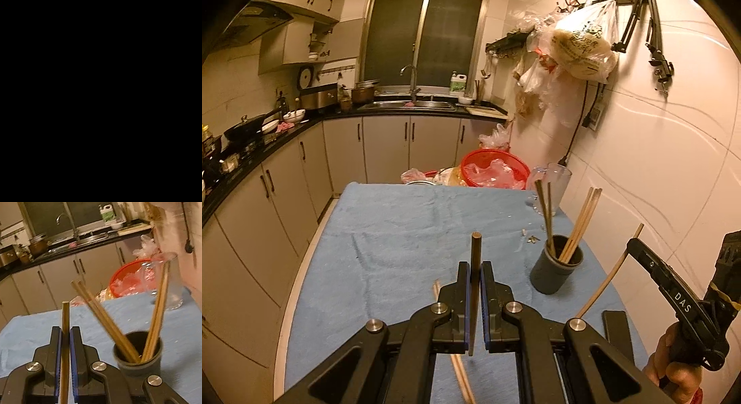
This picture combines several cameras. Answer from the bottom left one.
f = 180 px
camera range to pixel (x=59, y=359) (cm)	9
pixel (x=168, y=293) vs pixel (x=142, y=351) closest	pixel (x=142, y=351)
pixel (x=33, y=294) to pixel (x=90, y=270) dist (cm)	65
nearer to lens (pixel (x=122, y=262) / pixel (x=23, y=237))	pixel (x=122, y=262)
pixel (x=33, y=294) z distance from camera (cm)	175
